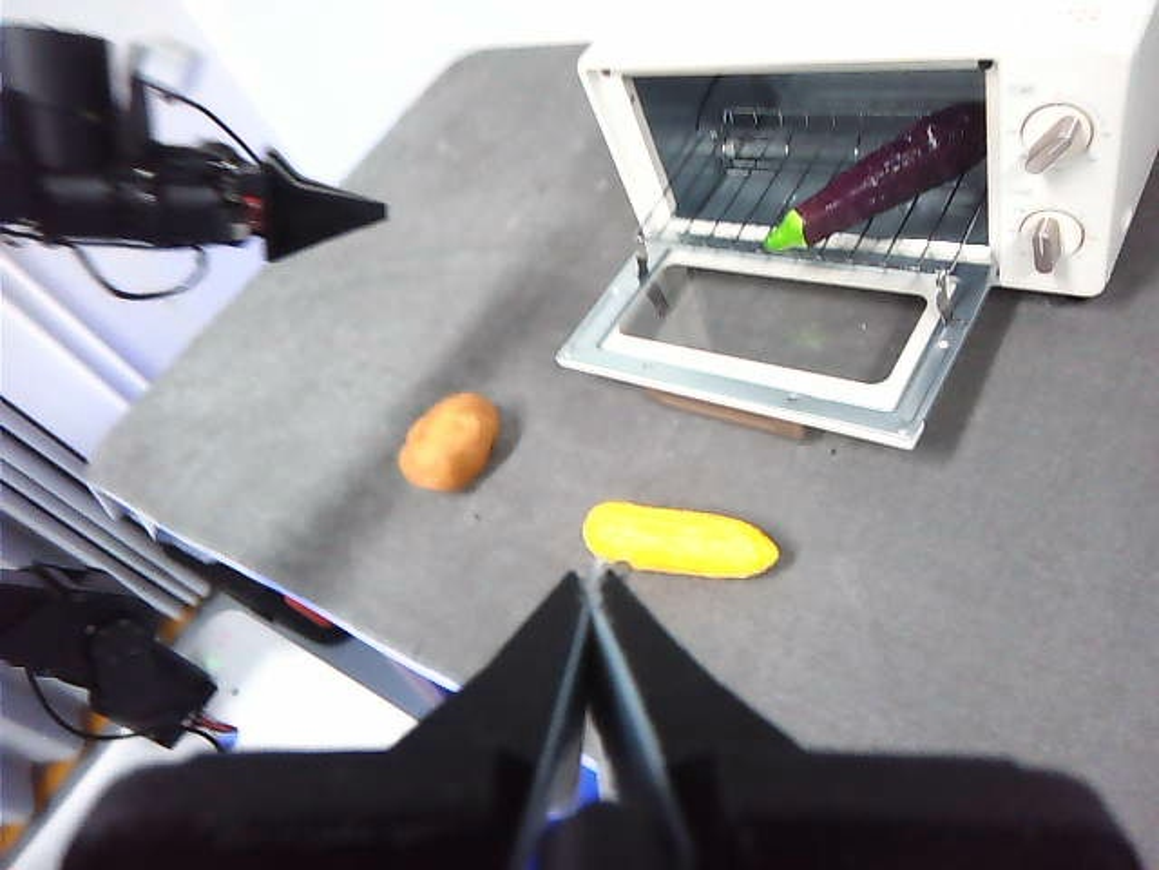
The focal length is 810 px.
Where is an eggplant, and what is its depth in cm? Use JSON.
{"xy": [944, 144], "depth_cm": 53.5}
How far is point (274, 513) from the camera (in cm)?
73.7
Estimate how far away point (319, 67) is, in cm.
140.4
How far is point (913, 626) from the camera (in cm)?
47.9
